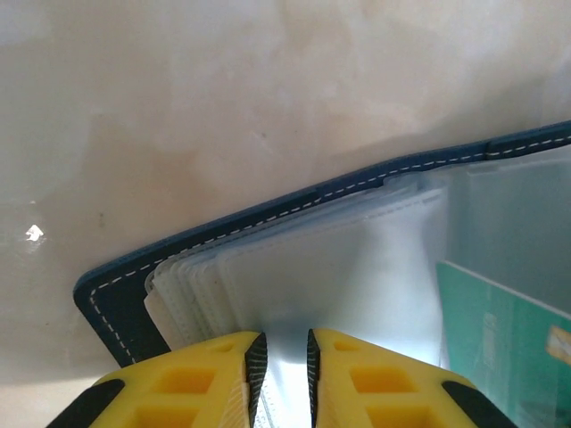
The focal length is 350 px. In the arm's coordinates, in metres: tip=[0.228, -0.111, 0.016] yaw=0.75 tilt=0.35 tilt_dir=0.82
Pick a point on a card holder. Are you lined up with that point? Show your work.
Card holder: pixel (178, 256)
Going straight down, the gripper lands at: (282, 345)
Gap right in the picture ≈ -0.024 m
Gap up in the picture ≈ 0.029 m
Picture right, in the arm's axes = (cos(yaw), sin(yaw)) = (cos(0.75), sin(0.75)) = (0.732, 0.682)
Picture up, in the arm's axes = (-sin(yaw), cos(yaw)) = (-0.682, 0.732)
Move = gap right * picture right + gap up * picture up = -0.024 * (0.732, 0.682) + 0.029 * (-0.682, 0.732) = (-0.037, 0.005) m
New position = tip + move = (0.228, -0.111) + (-0.037, 0.005) = (0.191, -0.106) m
Length of the move = sqrt((-0.037)^2 + 0.005^2) = 0.037 m
Lined up (within 0.02 m)? 0.037 >= 0.02, so no
